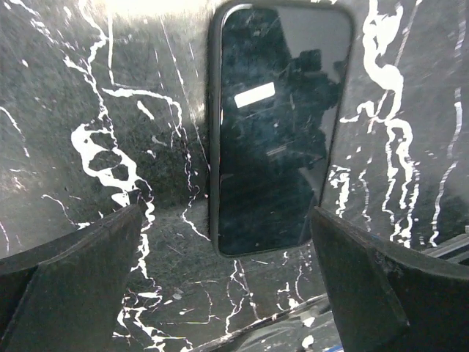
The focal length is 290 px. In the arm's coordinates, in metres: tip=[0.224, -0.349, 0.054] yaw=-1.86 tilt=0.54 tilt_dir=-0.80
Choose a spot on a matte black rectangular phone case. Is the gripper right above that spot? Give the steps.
Matte black rectangular phone case: pixel (222, 12)
Where the gripper would land: (215, 195)
Offset right in the image ≈ 0.003 m
Offset up in the image ≈ 0.094 m
Image right, in the arm's axes = (cos(yaw), sin(yaw)) = (cos(-1.86), sin(-1.86)) = (-0.285, -0.958)
Image up, in the arm's axes = (-sin(yaw), cos(yaw)) = (0.958, -0.285)
Move = offset right · image right + offset up · image up = 0.003 · (-0.285, -0.958) + 0.094 · (0.958, -0.285) = (0.089, -0.030) m
Target = tip + move = (0.224, -0.349) + (0.089, -0.030) = (0.313, -0.379) m
Distance to move = √(0.089² + (-0.030)²) = 0.094 m
Lined up (within 0.02 m)? 0.094 ≥ 0.02, so no
